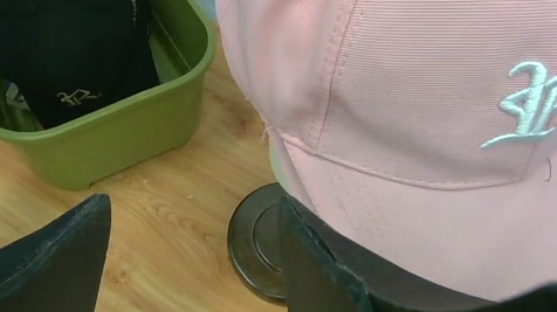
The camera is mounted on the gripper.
left or right: which way does the black hat located at (66, 16) go to reach the pink hat located at (404, 9)?
[A] right
[B] left
=> [A]
Would the fingertips overshoot the level of the pink hat located at (404, 9) were the gripper moved 2.8 cm forward along its axis?
[A] Yes
[B] No
=> [B]
Would 60 cm of travel straight ahead put the fingertips short of the black hat located at (66, 16)?
[A] No
[B] Yes
=> [A]
